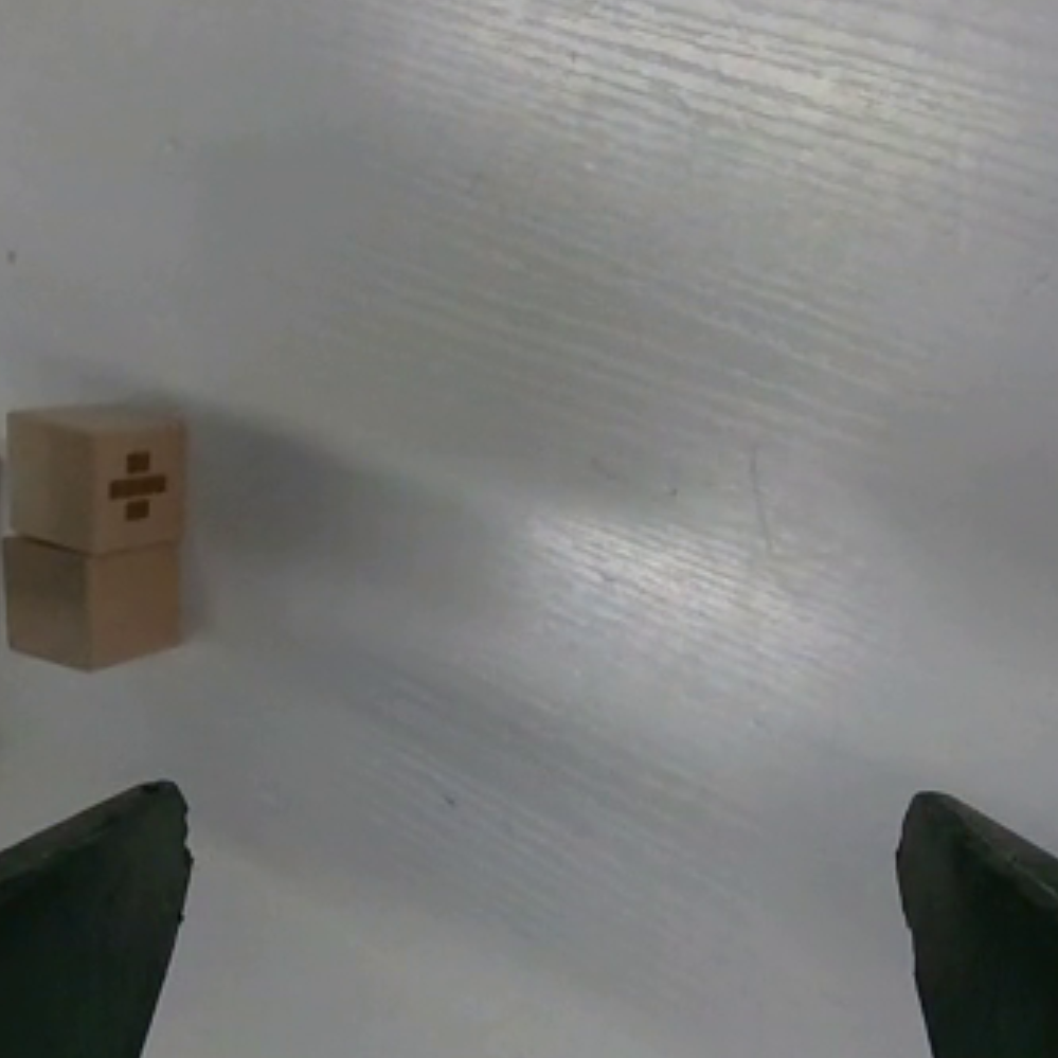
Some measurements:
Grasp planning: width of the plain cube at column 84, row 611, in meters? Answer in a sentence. A gripper closing on the plain cube at column 84, row 611 needs an opening of about 0.027 meters.
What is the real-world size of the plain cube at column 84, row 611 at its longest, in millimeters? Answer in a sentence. Tip to tip, the plain cube at column 84, row 611 measures about 41 millimeters.
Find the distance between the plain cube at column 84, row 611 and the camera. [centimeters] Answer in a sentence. The depth of the plain cube at column 84, row 611 is 29.9 centimeters.
